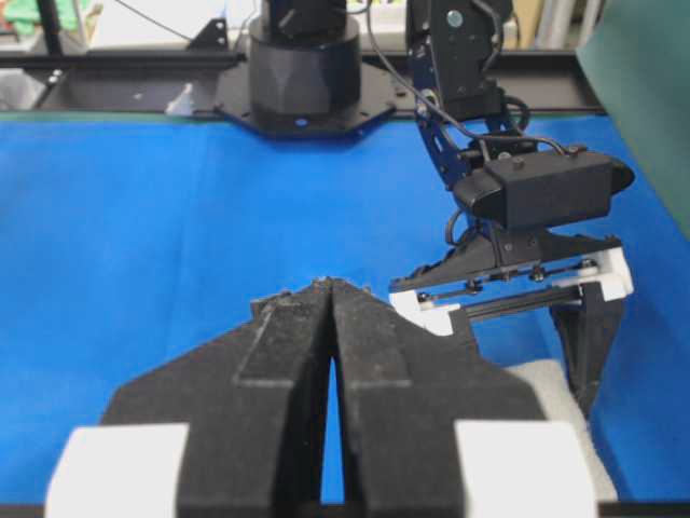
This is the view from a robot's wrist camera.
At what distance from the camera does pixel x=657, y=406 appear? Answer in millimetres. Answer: About 476 millimetres.
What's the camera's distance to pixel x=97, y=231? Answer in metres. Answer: About 0.609 metres.
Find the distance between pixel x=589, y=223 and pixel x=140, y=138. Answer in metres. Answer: About 0.457 metres.
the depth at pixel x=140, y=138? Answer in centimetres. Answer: About 73.4 centimetres.
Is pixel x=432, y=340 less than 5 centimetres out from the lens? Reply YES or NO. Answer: NO.
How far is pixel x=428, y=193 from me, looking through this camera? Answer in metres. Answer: About 0.670 metres.
